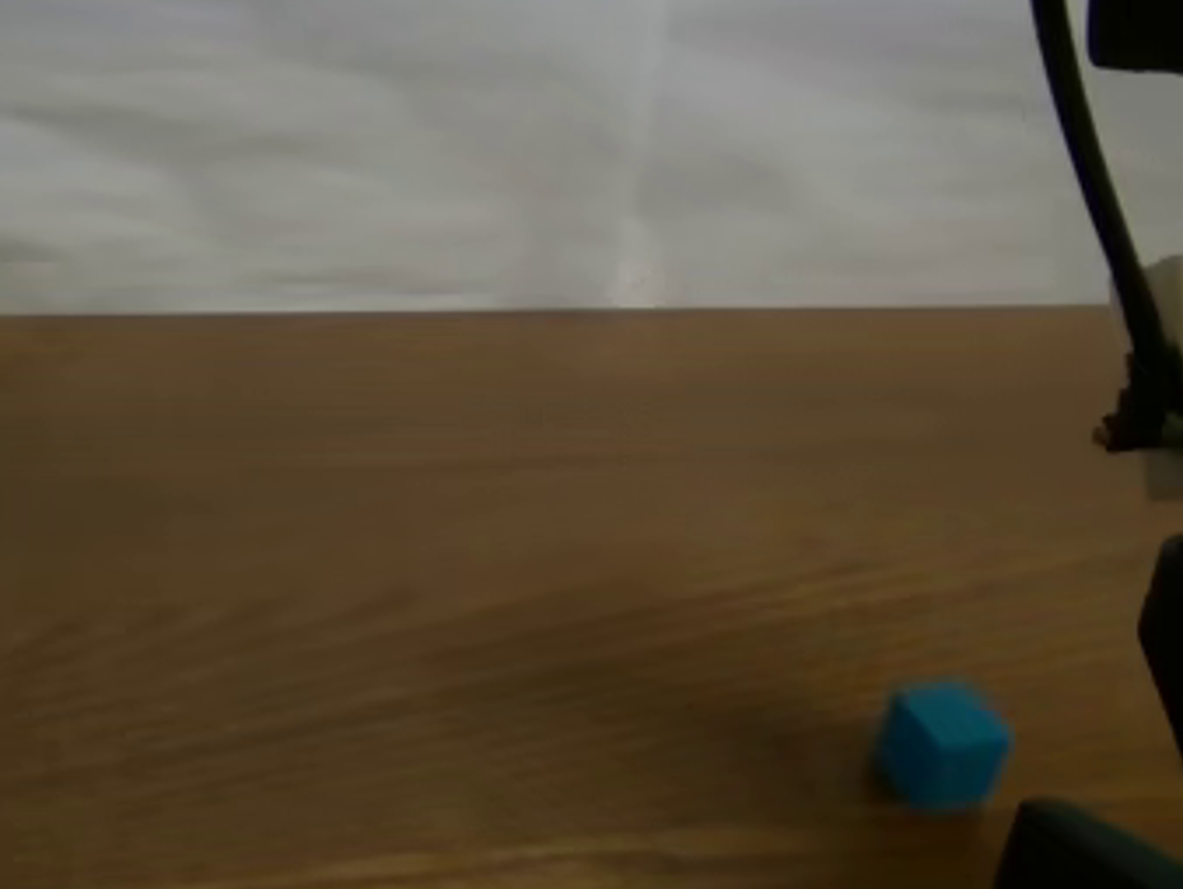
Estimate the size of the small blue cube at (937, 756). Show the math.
Real size ≈ 4.2 cm
Edge pixels: (919, 811), (961, 685)
Apparent size = √((961 - 919)² + (811 - 685)²) = 133 px
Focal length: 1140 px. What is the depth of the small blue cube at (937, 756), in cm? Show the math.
Depth = focal length × real size / apparent size = 1140 × 4.2 / 133 = 36.0 cm
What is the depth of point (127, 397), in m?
0.538
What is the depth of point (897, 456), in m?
0.547
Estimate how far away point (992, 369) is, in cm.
65.0
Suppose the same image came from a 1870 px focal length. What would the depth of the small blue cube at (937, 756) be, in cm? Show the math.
Depth = focal length × real size / apparent size = 1870 × 4.2 / 133 = 59.1 cm
